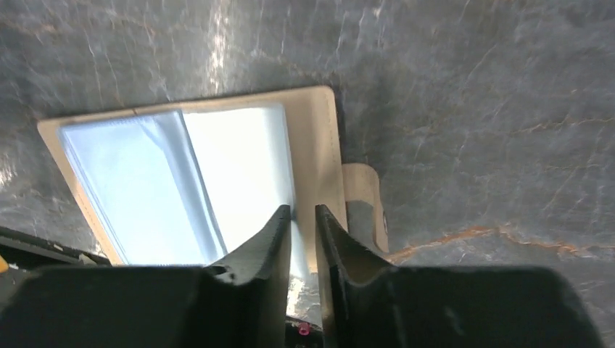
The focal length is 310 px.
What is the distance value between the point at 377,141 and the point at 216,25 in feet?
0.30

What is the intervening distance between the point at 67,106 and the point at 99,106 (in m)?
0.02

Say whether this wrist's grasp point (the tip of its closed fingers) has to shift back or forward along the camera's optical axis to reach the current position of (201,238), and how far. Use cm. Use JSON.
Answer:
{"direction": "forward", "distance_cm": 3.8}

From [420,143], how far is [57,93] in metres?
0.19

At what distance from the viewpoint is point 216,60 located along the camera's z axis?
146mm

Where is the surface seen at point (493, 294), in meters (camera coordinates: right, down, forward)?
(0.019, 0.012, 0.032)

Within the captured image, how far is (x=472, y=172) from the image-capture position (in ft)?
0.51

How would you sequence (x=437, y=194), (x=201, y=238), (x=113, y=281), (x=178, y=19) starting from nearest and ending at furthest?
(x=113, y=281)
(x=178, y=19)
(x=437, y=194)
(x=201, y=238)

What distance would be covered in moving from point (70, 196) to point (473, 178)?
0.23 m

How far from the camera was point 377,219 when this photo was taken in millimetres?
174

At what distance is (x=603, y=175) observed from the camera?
0.15 metres

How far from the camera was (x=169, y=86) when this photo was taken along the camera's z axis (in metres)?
0.15

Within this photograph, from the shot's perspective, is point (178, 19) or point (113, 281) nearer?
point (113, 281)

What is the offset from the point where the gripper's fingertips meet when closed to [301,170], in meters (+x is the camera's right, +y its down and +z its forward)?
(-0.001, -0.020, 0.014)

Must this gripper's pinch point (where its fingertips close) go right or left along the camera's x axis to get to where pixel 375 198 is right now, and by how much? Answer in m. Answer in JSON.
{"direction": "right", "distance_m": 0.038}

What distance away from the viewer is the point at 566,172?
151mm

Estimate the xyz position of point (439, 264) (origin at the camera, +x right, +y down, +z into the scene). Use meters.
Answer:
(0.078, 0.052, 0.183)

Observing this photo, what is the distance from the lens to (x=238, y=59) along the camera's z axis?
5.71 inches

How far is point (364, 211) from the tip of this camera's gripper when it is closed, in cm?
4.1

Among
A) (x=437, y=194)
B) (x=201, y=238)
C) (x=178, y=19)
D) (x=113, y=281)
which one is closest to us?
(x=113, y=281)

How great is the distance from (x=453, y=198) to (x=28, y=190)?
0.25 metres

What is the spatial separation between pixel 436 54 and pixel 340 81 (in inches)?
1.67

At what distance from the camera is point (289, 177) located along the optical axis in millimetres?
165

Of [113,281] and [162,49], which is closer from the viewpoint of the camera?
[113,281]

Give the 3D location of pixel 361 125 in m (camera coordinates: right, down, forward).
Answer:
(0.027, -0.024, 0.152)

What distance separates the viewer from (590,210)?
0.16m

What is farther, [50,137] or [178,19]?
[50,137]
